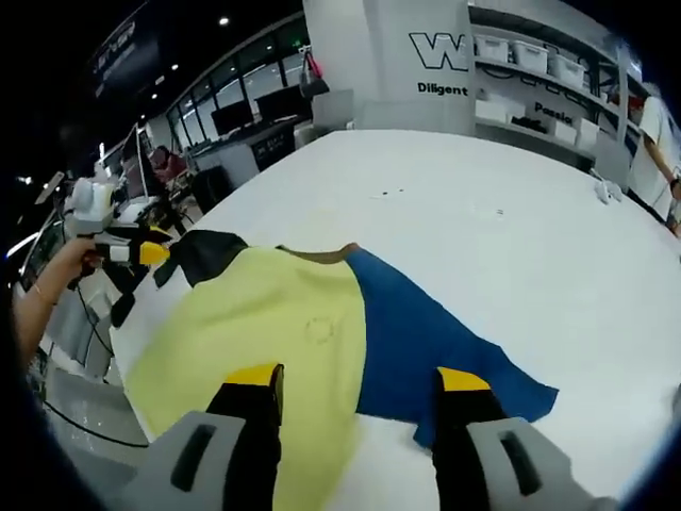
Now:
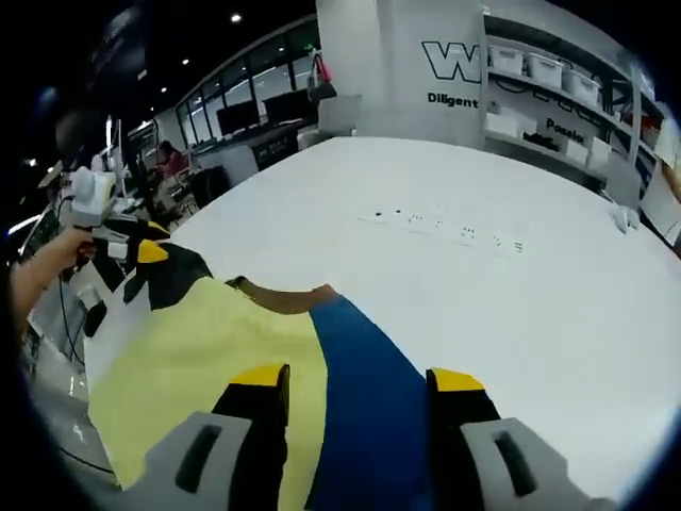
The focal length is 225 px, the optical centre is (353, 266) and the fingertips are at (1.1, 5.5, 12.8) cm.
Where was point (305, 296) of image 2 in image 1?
[337, 253]
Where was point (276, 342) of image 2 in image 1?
[319, 289]
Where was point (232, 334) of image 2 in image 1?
[277, 289]
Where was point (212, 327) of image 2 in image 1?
[257, 286]
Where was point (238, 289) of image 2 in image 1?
[282, 250]
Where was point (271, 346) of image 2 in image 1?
[315, 293]
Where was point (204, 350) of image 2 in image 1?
[249, 309]
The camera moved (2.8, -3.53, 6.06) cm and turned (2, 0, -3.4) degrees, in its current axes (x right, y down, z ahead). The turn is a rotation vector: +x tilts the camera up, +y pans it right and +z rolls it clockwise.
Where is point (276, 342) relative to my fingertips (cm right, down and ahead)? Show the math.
Same point in image 1: (319, 289)
Lens distortion: too large to triangulate
Depth by eye ≈ 20.3 cm
Right of the camera ≈ -7.6 cm
Down from the camera ≈ 7.4 cm
From the fingertips = (right, down, depth) − fingertips = (-7.6, 7.4, 20.3) − (1.1, 5.5, 12.8) = (-8.7, 1.9, 7.5) cm
Between the fingers? no
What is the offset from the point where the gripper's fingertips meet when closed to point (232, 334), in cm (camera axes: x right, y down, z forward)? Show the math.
Same point in image 1: (277, 289)
Lens distortion: too large to triangulate
Depth by eye ≈ 21.0 cm
Right of the camera ≈ -13.0 cm
Down from the camera ≈ 7.4 cm
From the fingertips = (right, down, depth) − fingertips = (-13.0, 7.4, 21.0) − (1.1, 5.5, 12.8) = (-14.1, 1.9, 8.2) cm
Between the fingers? no
